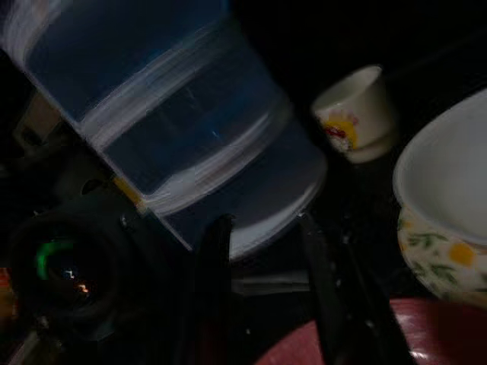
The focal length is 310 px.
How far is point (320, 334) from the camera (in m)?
0.071
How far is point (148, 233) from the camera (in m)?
0.424
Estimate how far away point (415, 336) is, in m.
0.165
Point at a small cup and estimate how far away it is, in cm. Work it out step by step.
Location: (357, 114)
Opposite edges: (328, 138), (389, 100)
Size in the image = sqrt((389 - 328)^2 + (138 - 100)^2) = 72 px
Actual size ≈ 7.7 cm
Distance = focal length * actual size / size in the image = 310 * 7.7 / 72 = 33.2 cm
